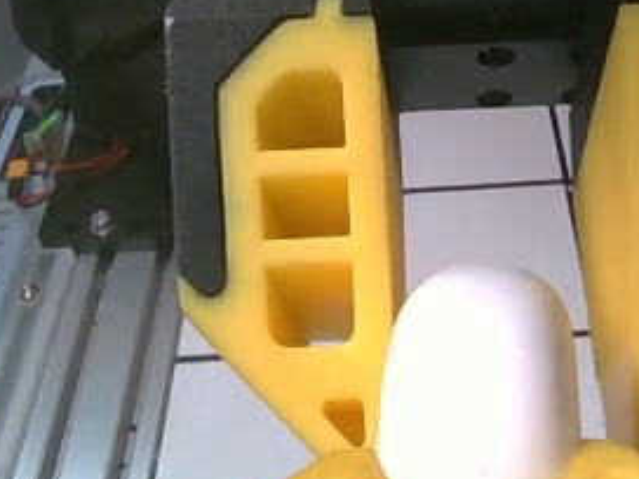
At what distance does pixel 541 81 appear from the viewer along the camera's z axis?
0.526 feet

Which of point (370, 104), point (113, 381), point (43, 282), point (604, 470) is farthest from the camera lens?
point (43, 282)

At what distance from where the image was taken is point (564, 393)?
0.290 ft

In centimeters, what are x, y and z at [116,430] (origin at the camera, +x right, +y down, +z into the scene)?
(-8.7, 8.3, 43.2)

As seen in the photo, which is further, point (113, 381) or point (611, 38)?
point (113, 381)

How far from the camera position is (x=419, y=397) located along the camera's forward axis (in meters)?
0.09

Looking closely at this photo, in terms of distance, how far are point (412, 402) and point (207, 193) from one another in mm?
41

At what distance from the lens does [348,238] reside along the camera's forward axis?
113 mm

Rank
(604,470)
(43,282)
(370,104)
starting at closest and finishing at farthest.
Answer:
1. (604,470)
2. (370,104)
3. (43,282)

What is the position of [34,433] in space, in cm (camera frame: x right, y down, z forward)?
(-12.3, 8.4, 43.7)

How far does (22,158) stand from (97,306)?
11.2cm

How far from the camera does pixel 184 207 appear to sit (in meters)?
0.12

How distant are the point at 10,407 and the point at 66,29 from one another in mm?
181

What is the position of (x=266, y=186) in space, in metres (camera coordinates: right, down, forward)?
(-0.006, -0.007, 0.115)

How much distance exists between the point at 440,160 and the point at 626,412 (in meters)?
0.41

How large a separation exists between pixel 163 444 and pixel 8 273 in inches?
5.43

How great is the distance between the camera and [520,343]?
3.50 inches

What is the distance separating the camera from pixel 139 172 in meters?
0.52

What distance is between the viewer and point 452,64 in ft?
0.51

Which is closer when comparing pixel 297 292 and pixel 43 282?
pixel 297 292

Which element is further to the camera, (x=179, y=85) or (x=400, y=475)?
(x=179, y=85)

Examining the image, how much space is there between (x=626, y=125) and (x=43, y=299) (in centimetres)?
41.3

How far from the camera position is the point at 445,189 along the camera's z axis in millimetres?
500
